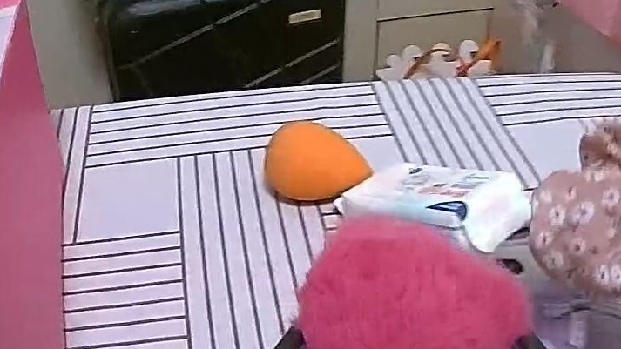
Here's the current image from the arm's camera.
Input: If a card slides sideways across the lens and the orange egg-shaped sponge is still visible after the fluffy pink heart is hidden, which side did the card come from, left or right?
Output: Right
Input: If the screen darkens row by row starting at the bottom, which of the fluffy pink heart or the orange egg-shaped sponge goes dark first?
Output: The fluffy pink heart
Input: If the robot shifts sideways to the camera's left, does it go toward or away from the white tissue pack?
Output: Away from
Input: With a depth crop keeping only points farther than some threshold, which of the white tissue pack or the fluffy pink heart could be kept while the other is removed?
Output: The white tissue pack
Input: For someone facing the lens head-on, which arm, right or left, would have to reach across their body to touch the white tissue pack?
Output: Right
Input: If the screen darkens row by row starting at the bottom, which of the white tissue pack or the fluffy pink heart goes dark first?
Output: The fluffy pink heart
